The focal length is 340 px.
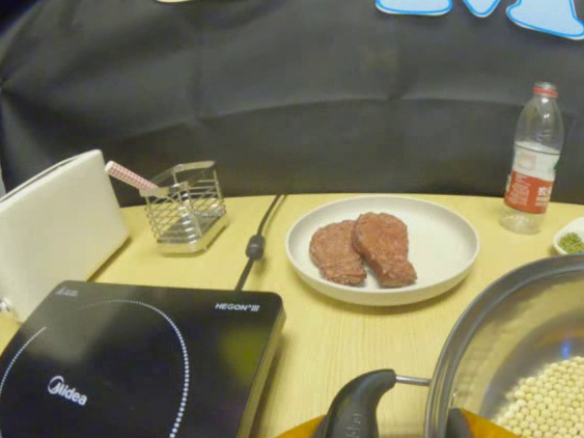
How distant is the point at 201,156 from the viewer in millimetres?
584

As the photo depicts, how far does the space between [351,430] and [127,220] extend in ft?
2.099

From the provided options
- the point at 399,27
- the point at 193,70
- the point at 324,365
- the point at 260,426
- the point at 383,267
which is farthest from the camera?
the point at 193,70

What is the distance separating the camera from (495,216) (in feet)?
1.366

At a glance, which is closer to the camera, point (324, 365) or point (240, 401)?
point (240, 401)

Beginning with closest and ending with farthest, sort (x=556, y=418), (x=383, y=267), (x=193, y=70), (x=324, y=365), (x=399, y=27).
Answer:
(x=556, y=418)
(x=324, y=365)
(x=383, y=267)
(x=399, y=27)
(x=193, y=70)

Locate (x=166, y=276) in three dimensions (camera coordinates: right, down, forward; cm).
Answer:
(-16.7, 7.6, 40.7)

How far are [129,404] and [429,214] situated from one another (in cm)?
40.9

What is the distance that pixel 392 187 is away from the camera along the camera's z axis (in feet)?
1.754

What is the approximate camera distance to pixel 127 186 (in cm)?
66.7

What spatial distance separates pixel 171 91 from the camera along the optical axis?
0.532m

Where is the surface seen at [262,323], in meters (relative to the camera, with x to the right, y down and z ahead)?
(-0.023, 0.080, 0.220)

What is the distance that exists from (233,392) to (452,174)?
487 millimetres

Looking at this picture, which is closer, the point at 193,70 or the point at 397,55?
the point at 397,55

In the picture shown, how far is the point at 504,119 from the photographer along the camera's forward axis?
16.89 inches

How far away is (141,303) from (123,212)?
1.613 ft

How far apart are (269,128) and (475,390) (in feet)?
1.660

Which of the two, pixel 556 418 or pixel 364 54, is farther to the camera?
pixel 364 54

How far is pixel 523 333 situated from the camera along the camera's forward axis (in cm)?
16.1

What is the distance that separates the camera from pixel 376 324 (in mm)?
269

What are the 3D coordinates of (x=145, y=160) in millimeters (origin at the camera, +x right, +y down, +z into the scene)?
(-295, -140, 607)

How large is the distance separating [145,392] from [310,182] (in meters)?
0.459

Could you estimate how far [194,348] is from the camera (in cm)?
20.1
